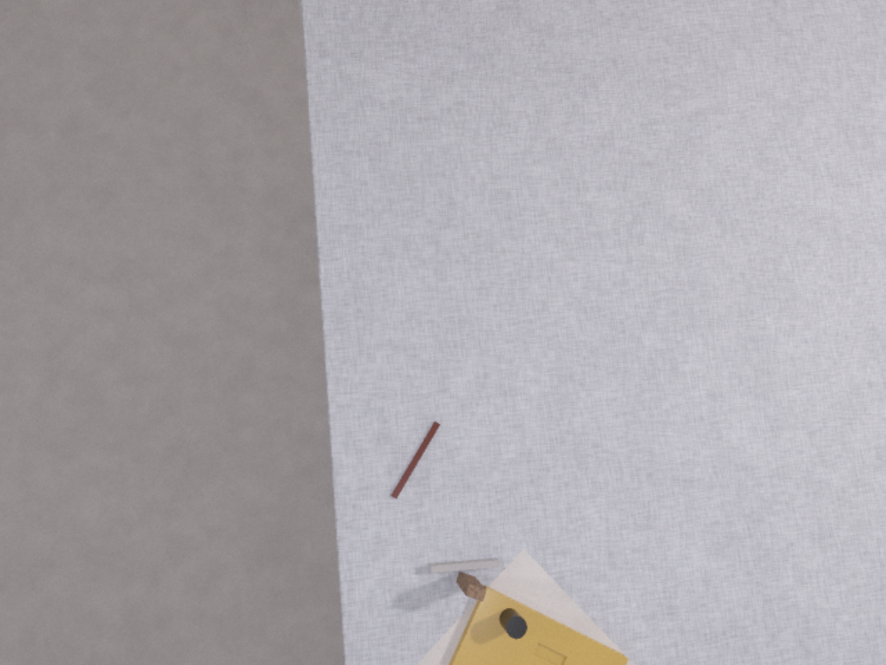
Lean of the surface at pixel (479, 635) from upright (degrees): 90
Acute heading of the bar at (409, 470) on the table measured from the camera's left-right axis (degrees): 59
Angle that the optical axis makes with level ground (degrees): 78
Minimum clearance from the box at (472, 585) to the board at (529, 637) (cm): 1.4
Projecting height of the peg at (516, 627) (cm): 4.2
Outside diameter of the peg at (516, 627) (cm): 2.7
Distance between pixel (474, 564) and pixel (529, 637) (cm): 11.9
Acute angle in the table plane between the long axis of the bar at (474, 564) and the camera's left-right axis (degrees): 3
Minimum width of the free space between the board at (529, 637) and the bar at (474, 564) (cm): 2.4
